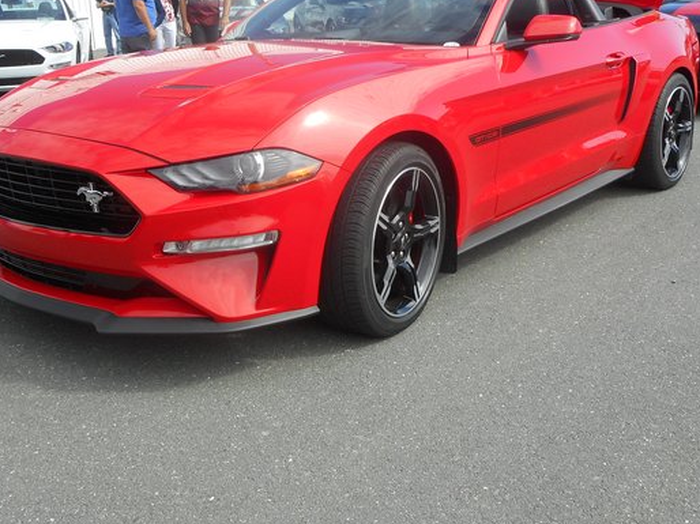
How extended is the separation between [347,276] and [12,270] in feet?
4.07

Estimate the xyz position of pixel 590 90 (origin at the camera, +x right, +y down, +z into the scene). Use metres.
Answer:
(1.18, -0.85, 4.10)

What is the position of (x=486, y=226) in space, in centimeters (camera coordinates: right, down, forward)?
(58, -15, 357)

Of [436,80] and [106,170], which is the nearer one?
[106,170]

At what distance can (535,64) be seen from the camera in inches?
145

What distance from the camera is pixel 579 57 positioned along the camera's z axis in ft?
13.1

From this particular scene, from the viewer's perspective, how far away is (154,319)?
2.56 m

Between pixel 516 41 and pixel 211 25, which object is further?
pixel 211 25

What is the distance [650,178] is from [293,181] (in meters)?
3.21

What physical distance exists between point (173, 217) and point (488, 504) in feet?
3.91

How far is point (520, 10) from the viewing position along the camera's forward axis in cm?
397

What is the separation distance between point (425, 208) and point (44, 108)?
58.1 inches

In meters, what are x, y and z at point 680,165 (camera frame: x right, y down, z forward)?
(2.08, -0.61, 5.32)

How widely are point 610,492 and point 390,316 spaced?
1042mm

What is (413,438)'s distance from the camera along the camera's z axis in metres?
2.42

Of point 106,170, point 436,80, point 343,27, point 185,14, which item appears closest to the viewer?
point 106,170

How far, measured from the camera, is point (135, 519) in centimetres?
203

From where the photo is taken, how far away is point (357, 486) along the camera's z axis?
2190 mm

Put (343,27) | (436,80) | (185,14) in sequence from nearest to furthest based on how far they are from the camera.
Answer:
(436,80) < (343,27) < (185,14)

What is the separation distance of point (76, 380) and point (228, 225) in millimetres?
750

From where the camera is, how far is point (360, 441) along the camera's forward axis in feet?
7.87

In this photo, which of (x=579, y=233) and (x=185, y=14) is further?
(x=185, y=14)

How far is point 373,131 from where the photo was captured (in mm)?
2797
